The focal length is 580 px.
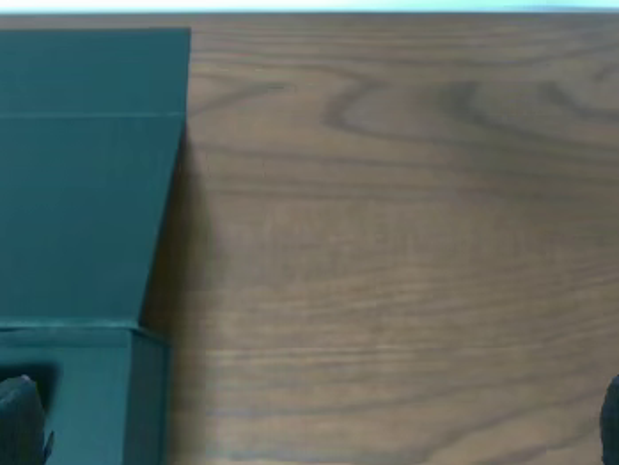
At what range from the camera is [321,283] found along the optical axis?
0.396m

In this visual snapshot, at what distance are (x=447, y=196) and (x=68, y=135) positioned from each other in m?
0.279

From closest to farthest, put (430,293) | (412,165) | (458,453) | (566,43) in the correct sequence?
(458,453)
(430,293)
(412,165)
(566,43)

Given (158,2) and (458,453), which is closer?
(458,453)

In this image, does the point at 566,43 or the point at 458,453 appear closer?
the point at 458,453

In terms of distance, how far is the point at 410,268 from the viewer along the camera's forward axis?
39.9cm

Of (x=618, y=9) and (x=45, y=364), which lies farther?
(x=618, y=9)

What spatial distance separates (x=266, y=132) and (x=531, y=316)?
22.7 centimetres

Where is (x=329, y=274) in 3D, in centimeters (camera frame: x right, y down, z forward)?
(1.4, 2.8, 39.8)

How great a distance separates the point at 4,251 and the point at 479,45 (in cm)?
37.0

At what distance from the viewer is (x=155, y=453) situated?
35.7 cm

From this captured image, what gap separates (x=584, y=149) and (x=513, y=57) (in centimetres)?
9.1

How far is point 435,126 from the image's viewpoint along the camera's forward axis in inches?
16.90

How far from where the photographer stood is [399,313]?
39.0 cm

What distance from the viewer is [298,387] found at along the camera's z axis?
1.237ft

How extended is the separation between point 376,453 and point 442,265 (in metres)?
0.131

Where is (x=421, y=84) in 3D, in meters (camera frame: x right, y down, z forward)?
(0.086, -0.114, 0.439)

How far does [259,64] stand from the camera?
44.3 cm

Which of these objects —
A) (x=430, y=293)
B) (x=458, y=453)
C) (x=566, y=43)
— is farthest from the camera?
(x=566, y=43)

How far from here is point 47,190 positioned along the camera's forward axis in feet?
1.248

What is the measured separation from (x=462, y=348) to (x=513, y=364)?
0.035 m

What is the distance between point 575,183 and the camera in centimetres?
41.7

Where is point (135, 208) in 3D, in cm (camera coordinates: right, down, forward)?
(-11.1, -1.6, 36.9)
